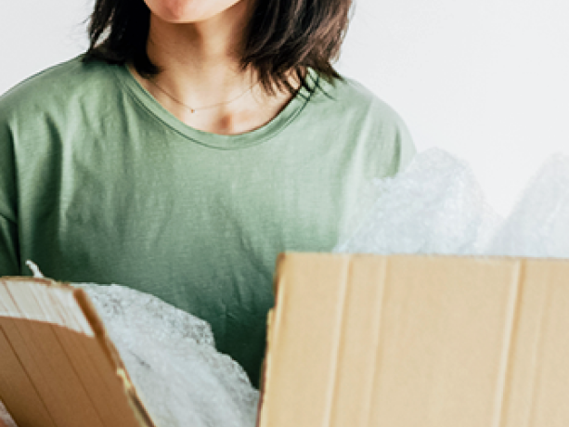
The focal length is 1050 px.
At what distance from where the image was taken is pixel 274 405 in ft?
1.58

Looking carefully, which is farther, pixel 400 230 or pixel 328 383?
pixel 400 230

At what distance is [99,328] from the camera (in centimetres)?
46

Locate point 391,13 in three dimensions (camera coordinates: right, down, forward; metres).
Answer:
(0.18, -0.33, 1.77)

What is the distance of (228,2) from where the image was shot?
913mm

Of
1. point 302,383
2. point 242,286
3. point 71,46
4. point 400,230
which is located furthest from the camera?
point 71,46

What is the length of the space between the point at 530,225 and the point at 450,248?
0.05 meters

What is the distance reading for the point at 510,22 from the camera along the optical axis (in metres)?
1.85

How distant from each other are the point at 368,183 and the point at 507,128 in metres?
0.91

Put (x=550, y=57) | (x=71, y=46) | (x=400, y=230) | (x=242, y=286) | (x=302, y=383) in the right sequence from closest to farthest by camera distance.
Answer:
1. (x=302, y=383)
2. (x=400, y=230)
3. (x=242, y=286)
4. (x=71, y=46)
5. (x=550, y=57)

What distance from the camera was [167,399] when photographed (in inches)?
21.4

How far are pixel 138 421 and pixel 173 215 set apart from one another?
1.47 ft

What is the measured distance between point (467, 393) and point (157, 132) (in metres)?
0.47

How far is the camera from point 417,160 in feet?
2.18

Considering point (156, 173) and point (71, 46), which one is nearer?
point (156, 173)

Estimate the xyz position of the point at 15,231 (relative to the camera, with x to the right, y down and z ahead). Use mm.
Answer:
(-243, 17, 937)

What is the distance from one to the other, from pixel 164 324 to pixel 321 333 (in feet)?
0.62

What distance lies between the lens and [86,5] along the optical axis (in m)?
1.54

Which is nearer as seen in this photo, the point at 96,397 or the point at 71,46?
the point at 96,397

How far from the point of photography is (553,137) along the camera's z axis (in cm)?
188

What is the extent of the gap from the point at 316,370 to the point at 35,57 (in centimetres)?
119

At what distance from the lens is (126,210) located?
915 millimetres

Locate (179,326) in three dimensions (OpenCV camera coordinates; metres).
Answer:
(-0.07, 0.07, 0.66)
